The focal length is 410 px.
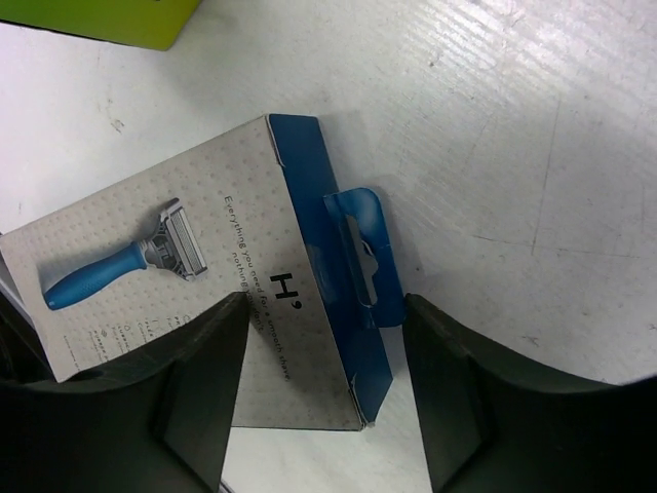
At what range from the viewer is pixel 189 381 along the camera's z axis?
8.7cm

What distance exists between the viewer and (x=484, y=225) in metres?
0.137

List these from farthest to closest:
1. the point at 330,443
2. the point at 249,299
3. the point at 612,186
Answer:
the point at 330,443 > the point at 249,299 > the point at 612,186

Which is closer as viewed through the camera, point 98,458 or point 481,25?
point 98,458

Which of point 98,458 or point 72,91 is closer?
point 98,458

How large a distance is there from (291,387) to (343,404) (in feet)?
0.067

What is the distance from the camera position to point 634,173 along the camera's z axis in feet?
0.377

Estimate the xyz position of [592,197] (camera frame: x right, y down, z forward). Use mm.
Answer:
(80, -14, 121)

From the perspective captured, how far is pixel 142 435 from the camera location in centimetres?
6.6

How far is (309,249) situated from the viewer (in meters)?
0.130

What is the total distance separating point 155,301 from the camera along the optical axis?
0.168 meters

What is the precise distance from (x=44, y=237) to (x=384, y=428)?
0.600 ft

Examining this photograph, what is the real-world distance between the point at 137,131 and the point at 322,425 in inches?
6.31

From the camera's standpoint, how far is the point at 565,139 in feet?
0.395

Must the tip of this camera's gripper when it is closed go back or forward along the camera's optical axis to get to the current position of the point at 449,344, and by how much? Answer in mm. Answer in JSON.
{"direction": "back", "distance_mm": 57}

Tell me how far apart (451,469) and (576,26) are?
0.121 metres

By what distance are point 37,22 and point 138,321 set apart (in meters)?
0.118

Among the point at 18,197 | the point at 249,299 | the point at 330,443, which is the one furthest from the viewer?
the point at 18,197

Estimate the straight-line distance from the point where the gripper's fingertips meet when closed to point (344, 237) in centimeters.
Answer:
2.3

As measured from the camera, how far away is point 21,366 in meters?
0.296

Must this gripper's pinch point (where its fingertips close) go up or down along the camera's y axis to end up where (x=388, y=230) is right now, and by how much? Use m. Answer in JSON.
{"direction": "up", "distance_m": 0.024}

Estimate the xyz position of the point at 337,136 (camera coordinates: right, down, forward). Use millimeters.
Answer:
(4, -41, 152)

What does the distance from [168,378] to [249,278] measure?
6.6 centimetres

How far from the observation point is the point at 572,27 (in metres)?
0.113

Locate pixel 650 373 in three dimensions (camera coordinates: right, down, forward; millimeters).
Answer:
(102, 40, 126)

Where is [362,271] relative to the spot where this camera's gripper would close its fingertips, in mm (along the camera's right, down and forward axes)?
(17, -9, 3)

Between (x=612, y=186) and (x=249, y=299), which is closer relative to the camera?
(x=612, y=186)
